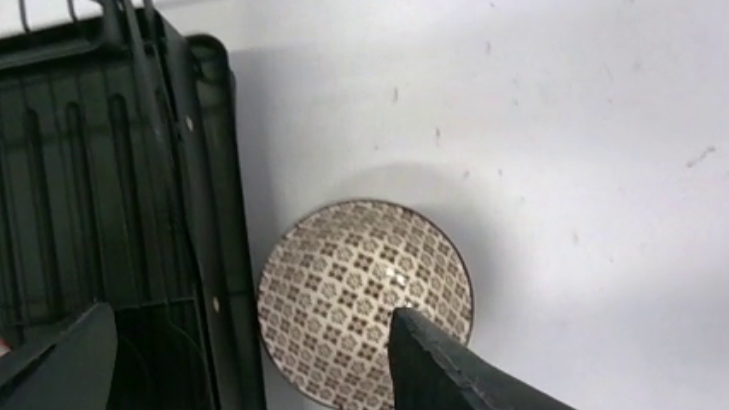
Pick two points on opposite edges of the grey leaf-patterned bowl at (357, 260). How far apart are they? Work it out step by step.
Real size ≈ 11.5 cm
Edge pixels: (282, 372), (439, 230)
Size in pixels = √((439 - 282)² + (372 - 230)²) = 212 px
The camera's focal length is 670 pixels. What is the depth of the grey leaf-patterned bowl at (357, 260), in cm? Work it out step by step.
Depth = focal length · real size / size in pixels = 670 · 11.5 / 212 = 36.3 cm
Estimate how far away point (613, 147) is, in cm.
39.5
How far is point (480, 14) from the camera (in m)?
0.408
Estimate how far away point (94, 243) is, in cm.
42.2
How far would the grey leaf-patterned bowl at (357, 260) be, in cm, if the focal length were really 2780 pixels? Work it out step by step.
Depth = focal length · real size / size in pixels = 2780 · 11.5 / 212 = 150.8 cm
